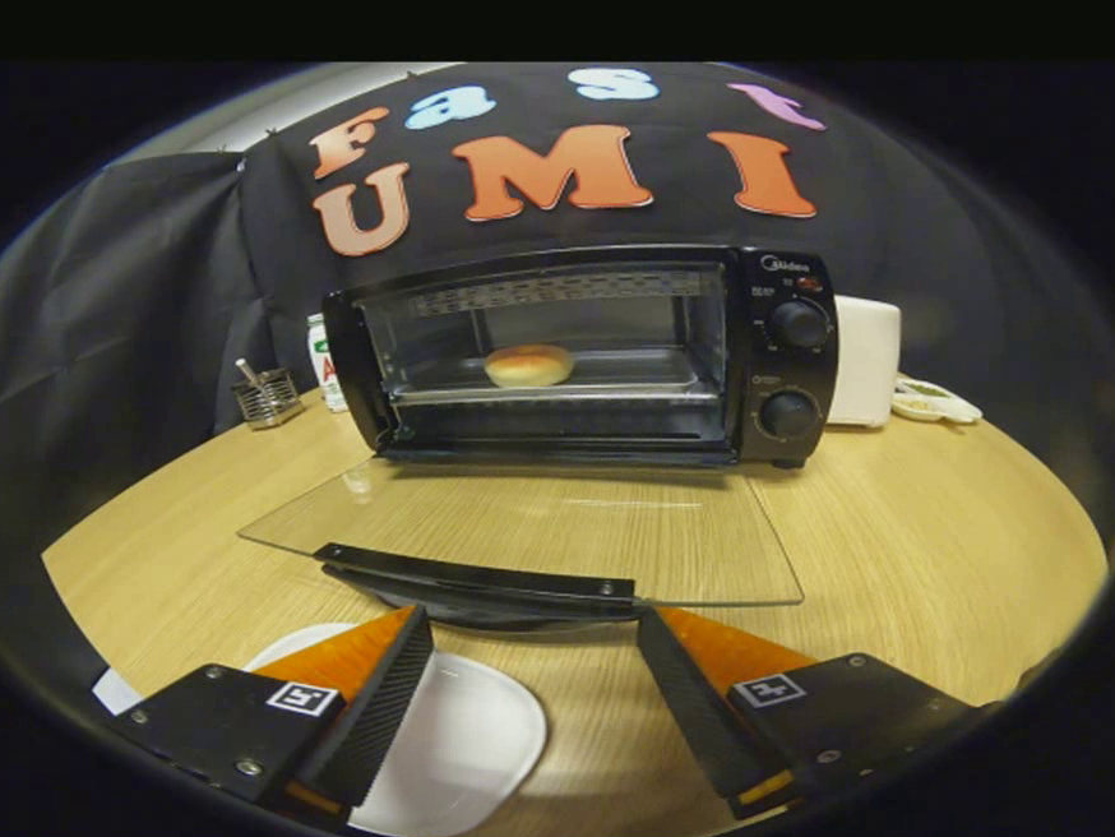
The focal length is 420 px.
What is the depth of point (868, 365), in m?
0.27
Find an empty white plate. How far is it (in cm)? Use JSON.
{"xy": [456, 748], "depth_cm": 11.6}
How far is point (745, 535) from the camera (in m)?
0.21
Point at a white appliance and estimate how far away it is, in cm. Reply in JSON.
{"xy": [864, 360], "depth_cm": 27.0}
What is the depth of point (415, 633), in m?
0.13
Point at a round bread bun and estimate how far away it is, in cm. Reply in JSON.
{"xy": [530, 365], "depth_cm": 29.9}
